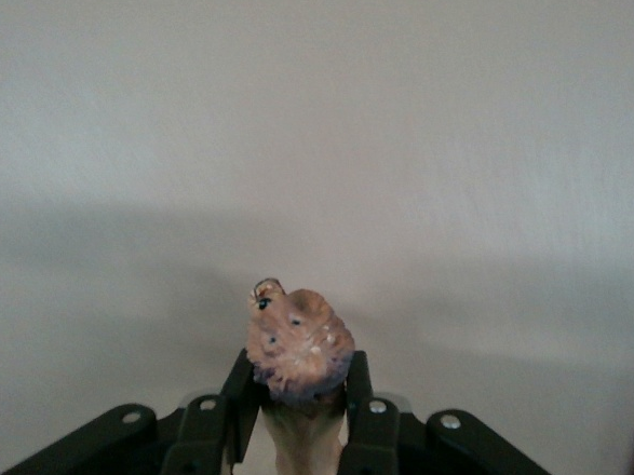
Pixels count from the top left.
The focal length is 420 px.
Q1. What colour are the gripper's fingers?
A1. The gripper's fingers are black.

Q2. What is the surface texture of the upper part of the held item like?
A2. Bumpy and ridged

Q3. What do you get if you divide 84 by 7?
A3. Dividing 84 by 7 gives 12.

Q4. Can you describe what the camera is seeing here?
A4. A black two-fingered gripper is holding a small, lumpy figure, mostly brownish-orange with a paler lower part. Behind it is a plain, pale grey surface with soft shadows and faint reflections.

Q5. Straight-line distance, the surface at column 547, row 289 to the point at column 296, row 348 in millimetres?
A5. 158

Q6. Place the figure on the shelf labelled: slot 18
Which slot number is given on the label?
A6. Slot 18

